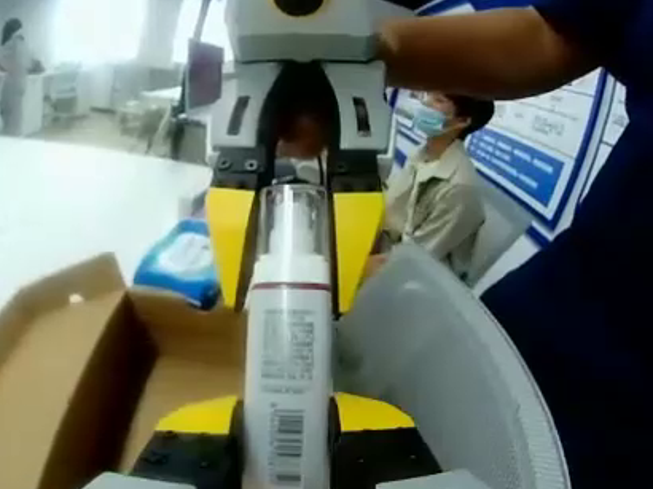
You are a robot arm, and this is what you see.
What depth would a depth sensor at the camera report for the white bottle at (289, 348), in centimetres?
10.4 cm

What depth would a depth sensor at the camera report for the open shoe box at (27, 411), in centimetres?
15.0 cm

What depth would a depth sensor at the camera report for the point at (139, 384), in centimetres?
27.9 cm

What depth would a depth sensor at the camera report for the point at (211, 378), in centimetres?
32.2 cm

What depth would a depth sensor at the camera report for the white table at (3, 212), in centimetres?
41.5 cm

